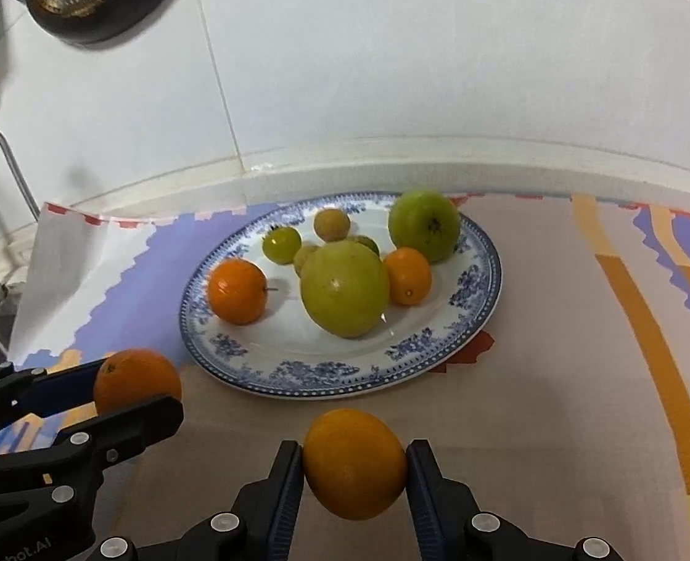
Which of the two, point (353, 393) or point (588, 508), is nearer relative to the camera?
point (588, 508)

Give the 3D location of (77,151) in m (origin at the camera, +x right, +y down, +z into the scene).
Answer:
(-0.327, -0.177, 0.368)

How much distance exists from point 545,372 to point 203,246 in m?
0.297

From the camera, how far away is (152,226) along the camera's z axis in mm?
391

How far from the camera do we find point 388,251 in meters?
0.275

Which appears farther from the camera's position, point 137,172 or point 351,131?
point 137,172

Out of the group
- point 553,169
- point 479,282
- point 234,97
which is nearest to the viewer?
point 479,282

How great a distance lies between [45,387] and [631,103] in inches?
17.71

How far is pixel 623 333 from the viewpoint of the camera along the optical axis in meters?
0.185

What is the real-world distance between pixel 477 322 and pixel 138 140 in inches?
15.06

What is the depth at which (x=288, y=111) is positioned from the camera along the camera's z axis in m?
0.322

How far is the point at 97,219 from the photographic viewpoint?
37.9 centimetres

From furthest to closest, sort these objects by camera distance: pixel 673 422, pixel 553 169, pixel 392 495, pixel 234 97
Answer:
pixel 234 97, pixel 553 169, pixel 673 422, pixel 392 495

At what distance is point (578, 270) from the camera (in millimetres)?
236

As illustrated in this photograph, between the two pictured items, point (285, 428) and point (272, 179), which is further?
point (272, 179)

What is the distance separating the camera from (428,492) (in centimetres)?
8.0

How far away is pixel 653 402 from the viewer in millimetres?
145

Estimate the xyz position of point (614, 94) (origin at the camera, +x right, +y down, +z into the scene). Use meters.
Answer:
(0.229, -0.177, 0.243)

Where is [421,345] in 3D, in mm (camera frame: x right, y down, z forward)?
(39, 33, 189)

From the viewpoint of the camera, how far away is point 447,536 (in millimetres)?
63

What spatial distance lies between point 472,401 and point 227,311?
5.85 inches

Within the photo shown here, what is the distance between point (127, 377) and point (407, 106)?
0.950ft

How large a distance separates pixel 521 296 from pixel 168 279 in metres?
0.280
